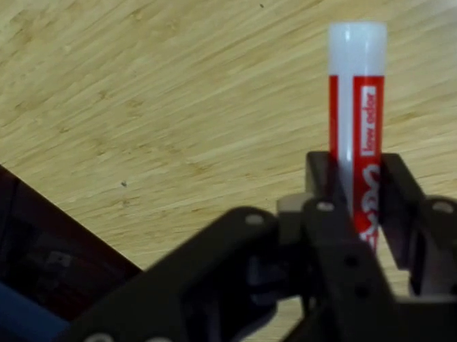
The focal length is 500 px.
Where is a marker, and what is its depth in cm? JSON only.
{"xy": [357, 37], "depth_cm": 15.2}
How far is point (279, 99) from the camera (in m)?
0.302
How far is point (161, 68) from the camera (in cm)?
31.1
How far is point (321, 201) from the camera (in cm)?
13.0
